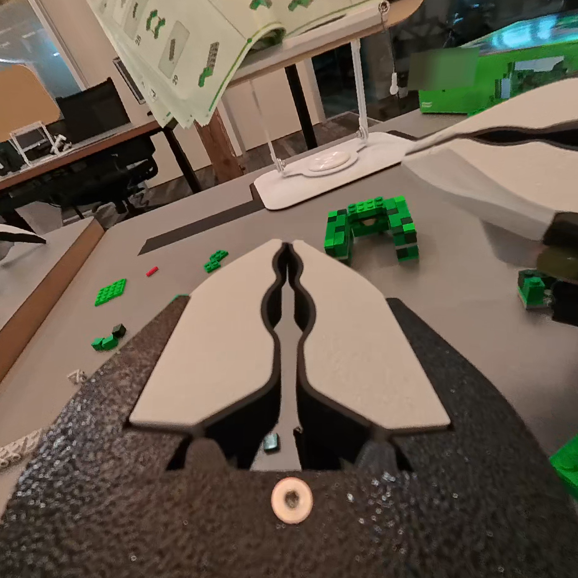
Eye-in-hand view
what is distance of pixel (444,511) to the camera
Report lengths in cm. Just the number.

5.1

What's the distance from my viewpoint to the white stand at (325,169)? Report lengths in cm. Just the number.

46.5

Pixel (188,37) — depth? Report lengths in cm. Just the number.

33.5

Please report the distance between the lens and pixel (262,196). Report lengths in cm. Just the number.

47.9

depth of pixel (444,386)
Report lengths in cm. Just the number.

7.3

